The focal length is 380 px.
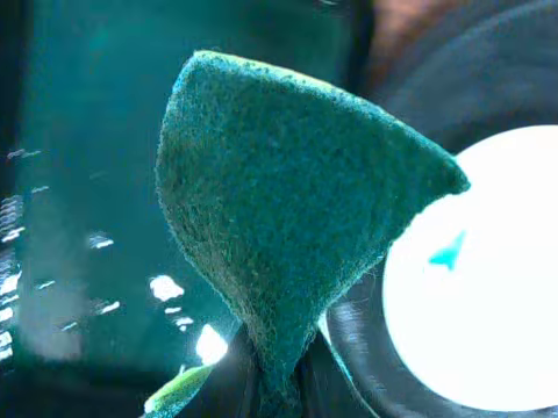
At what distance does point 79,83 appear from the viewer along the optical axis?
213mm

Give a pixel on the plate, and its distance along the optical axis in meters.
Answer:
(533, 279), 0.254 meters

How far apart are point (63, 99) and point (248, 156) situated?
19.0 cm

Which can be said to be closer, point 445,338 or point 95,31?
point 95,31

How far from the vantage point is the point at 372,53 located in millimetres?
223

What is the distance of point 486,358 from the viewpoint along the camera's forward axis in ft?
0.86

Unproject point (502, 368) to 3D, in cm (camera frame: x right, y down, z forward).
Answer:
(15.9, 11.3, 26.6)

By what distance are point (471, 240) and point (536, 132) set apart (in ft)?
0.26

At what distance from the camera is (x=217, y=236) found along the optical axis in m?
0.08

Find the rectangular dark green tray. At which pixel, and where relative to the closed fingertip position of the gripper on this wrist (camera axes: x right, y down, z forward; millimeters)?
(78, 174), offset (-117, -54, 126)

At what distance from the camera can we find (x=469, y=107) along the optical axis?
0.23 meters

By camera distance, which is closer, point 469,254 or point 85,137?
point 85,137

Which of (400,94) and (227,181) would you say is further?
(400,94)

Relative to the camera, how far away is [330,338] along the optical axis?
0.822 feet

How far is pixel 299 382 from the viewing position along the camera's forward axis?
7.4 centimetres

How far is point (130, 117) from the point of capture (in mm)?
218

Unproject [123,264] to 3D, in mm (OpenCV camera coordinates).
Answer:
(-95, 34, 231)

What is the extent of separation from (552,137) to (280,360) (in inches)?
9.99

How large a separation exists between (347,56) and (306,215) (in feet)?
0.58
